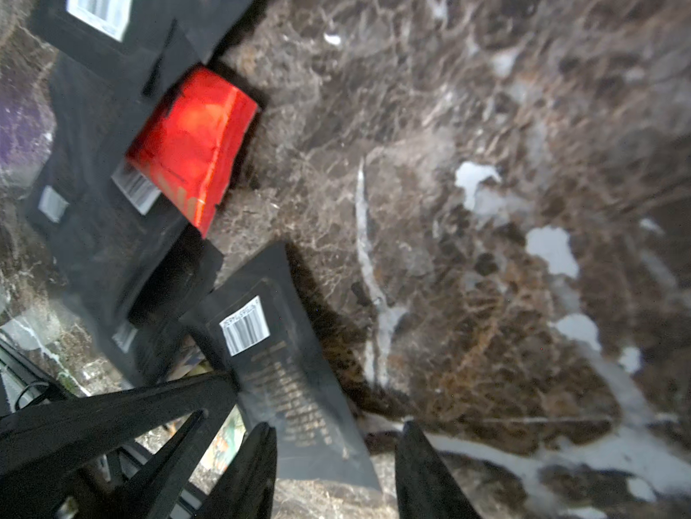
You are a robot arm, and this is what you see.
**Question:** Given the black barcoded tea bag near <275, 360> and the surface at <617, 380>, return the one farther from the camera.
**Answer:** the black barcoded tea bag near <275, 360>

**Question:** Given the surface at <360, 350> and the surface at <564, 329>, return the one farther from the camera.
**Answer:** the surface at <360, 350>

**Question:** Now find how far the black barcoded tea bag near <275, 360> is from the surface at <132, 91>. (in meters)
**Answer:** 0.107 m

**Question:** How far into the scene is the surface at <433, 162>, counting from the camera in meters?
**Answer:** 0.083 m

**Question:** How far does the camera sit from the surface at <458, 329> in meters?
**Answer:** 0.087 m

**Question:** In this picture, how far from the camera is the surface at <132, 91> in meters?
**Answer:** 0.102 m

